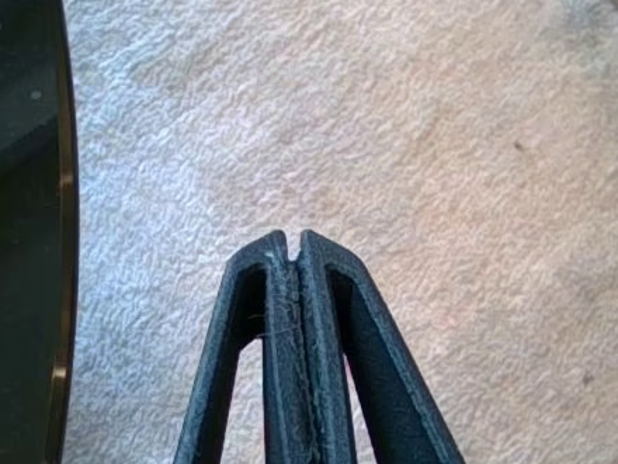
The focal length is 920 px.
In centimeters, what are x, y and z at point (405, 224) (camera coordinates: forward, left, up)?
(74.1, -7.2, 0.4)

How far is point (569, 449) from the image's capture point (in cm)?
70.9

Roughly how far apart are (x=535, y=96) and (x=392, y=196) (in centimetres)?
14.8

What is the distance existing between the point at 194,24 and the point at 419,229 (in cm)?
24.8

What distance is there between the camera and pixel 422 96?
2.533 feet

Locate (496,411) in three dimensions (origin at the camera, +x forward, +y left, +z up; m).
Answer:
(0.709, -0.140, -0.138)

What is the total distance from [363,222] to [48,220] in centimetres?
49.7

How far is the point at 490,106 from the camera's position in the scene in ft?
2.55

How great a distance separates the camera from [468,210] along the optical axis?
2.463 feet

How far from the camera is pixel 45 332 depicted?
0.24 m

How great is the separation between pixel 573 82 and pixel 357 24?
183 mm

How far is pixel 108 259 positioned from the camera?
70.4cm

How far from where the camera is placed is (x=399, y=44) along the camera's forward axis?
782 millimetres

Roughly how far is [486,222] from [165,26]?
11.97 inches

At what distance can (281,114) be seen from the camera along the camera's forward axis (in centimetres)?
75.2

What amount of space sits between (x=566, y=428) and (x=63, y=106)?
0.55 meters

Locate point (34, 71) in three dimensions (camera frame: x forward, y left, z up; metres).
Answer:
(0.266, 0.081, 0.046)

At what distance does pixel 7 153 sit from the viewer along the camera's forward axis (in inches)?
10.16
